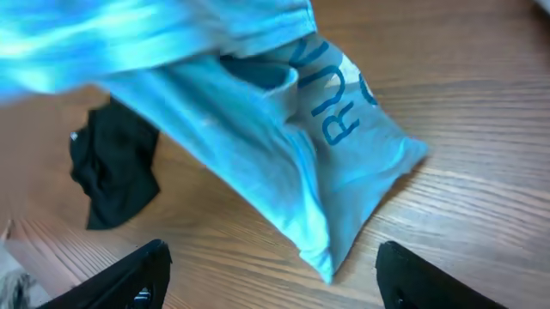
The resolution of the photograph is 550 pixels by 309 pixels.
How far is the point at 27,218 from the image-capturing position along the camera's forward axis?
2.470 feet

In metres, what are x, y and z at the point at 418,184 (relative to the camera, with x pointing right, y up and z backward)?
(0.176, -0.038, -0.336)

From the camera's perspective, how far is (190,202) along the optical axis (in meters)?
0.496

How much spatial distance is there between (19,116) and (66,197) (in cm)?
55.3

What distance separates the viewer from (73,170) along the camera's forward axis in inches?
26.72

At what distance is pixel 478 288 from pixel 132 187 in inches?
22.70

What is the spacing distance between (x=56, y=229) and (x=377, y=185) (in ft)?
2.463

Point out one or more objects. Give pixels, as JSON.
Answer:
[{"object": "shirt", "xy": [284, 147]}]

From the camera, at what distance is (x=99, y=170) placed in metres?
0.621

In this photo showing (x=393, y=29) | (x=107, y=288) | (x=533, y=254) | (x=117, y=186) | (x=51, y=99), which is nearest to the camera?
(x=107, y=288)

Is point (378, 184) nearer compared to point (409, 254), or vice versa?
point (409, 254)

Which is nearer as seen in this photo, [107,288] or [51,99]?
[107,288]

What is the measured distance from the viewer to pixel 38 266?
0.663 m

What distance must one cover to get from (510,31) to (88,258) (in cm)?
81.3

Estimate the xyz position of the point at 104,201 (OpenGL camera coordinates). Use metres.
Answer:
(-0.361, -0.103, -0.595)

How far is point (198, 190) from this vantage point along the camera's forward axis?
1.622 ft

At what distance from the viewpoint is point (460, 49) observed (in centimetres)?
35.7

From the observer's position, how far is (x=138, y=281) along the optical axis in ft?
0.243
